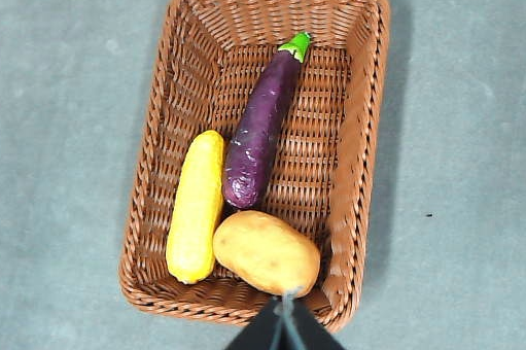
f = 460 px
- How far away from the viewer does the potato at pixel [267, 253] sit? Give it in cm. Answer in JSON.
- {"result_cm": 34.6}
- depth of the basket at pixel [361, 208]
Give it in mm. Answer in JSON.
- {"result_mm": 350}
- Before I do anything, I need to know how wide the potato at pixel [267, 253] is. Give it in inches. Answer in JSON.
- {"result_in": 2.2}
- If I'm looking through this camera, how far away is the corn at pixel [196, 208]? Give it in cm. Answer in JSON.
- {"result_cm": 37.9}
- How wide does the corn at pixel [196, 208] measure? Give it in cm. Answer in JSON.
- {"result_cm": 3.9}
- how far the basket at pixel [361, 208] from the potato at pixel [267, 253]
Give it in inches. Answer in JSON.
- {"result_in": 3.1}
